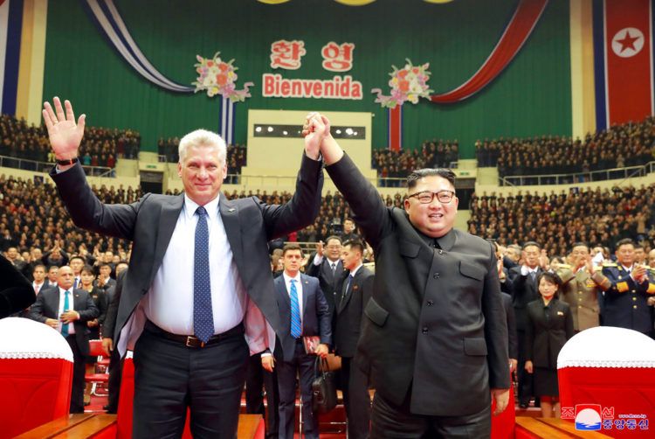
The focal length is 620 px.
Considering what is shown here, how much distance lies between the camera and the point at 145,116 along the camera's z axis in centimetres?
2323

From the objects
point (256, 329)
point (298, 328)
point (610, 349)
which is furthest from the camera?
point (298, 328)

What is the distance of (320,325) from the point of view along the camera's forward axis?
4.92m

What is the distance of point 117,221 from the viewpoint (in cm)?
213

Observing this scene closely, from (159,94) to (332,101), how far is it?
21.3 ft

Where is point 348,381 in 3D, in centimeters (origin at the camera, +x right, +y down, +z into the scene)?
(17, 126, 484)

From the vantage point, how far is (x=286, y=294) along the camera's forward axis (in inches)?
192

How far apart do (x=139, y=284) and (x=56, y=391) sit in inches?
32.8

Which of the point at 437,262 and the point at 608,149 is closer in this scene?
the point at 437,262

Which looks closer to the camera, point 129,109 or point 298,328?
point 298,328

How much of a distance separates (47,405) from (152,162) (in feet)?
66.5

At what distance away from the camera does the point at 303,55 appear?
77.2ft

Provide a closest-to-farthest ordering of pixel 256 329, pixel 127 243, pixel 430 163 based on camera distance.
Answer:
pixel 256 329
pixel 127 243
pixel 430 163

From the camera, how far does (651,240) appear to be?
13.2 m

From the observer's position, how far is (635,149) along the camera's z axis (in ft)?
58.4

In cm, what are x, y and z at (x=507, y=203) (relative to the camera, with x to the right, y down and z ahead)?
(538, -48, 1862)

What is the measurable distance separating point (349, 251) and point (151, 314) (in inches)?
123

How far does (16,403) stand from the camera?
2.56 meters

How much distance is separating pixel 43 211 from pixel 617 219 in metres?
14.3

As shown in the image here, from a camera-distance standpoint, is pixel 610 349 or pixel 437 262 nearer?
pixel 437 262

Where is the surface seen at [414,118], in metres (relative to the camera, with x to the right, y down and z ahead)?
(3.24, -3.77, 23.33)

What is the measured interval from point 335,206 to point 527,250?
1219 centimetres

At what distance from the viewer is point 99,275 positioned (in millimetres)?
8828
